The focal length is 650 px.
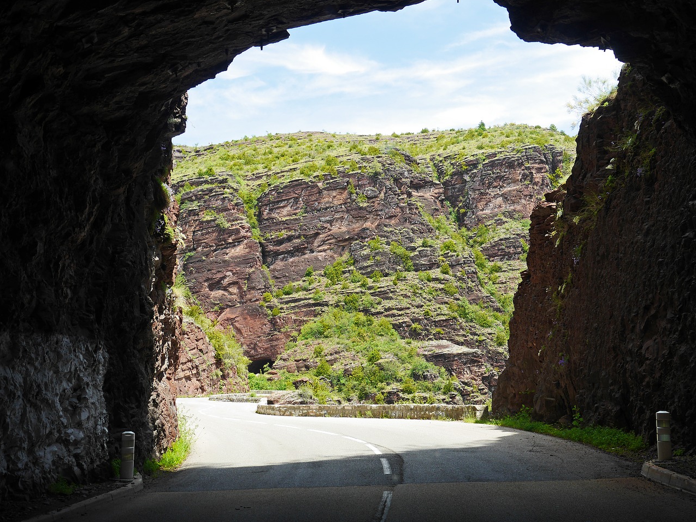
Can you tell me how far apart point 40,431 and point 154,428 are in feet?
15.1

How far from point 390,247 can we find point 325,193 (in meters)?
10.8

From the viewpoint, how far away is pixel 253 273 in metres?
74.5

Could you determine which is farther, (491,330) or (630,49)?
(491,330)

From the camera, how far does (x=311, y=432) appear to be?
2153 centimetres

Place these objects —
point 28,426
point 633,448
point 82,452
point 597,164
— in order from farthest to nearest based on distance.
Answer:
point 597,164
point 633,448
point 82,452
point 28,426

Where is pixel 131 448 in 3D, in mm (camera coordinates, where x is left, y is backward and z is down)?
(3593, -10855, 3121)

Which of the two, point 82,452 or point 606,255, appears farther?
point 606,255

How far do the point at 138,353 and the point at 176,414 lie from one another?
3.99 m

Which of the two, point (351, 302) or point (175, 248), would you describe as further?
point (351, 302)

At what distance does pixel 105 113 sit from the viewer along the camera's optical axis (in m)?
10.8

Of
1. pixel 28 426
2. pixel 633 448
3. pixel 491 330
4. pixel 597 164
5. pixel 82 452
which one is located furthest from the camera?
pixel 491 330

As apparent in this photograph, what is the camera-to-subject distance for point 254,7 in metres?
10.2

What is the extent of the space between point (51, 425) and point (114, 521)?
2147mm

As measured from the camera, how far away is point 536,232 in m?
25.6

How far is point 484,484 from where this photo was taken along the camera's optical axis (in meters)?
9.84

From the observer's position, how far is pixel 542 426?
65.5ft

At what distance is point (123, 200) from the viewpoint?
1275 centimetres

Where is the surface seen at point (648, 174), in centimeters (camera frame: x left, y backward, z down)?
(-688, -1496, -198)

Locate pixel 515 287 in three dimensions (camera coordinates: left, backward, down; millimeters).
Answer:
(-19743, -76671, 3116)

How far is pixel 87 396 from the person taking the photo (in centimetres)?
1049

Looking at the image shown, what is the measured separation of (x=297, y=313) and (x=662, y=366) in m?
58.0

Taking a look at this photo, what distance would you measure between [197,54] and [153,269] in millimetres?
5213
